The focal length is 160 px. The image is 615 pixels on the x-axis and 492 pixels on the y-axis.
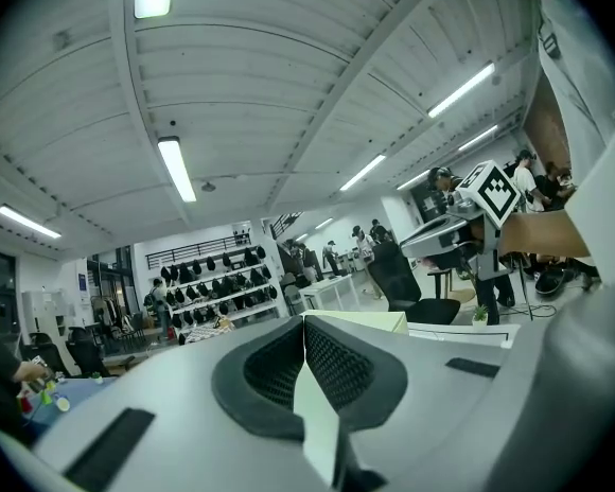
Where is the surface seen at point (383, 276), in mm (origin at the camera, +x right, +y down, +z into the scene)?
(731, 295, 1468)

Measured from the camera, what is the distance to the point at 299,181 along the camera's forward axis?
333.4 centimetres

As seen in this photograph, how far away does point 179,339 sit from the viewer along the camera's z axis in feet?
6.59

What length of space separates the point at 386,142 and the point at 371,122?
85.8 centimetres

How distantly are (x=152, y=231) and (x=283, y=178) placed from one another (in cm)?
312.1

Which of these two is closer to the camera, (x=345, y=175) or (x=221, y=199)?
(x=221, y=199)

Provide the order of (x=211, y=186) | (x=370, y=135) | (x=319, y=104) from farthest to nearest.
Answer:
(x=370, y=135), (x=211, y=186), (x=319, y=104)

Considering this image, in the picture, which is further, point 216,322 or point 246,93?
point 216,322

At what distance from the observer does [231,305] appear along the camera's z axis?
2760mm

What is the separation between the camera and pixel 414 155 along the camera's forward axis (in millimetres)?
3454

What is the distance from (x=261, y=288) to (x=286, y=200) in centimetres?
238.4

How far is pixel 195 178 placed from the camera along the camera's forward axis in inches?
78.75

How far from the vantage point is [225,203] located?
3114mm

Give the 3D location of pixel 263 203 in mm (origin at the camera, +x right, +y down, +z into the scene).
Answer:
(-1086, -1064, 3785)

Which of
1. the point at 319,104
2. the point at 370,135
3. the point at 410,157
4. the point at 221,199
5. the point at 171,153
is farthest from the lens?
the point at 410,157

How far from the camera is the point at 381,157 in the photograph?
2.44 meters

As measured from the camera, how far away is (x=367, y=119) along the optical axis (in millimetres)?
1950

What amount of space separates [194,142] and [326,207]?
3.79 m

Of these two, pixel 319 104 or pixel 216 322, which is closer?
pixel 319 104

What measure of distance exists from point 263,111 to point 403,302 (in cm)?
229.2

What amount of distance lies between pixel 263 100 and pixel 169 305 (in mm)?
3284

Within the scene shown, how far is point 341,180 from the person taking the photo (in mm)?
3944

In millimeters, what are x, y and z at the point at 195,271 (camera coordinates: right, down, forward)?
(-1955, 477, 2441)
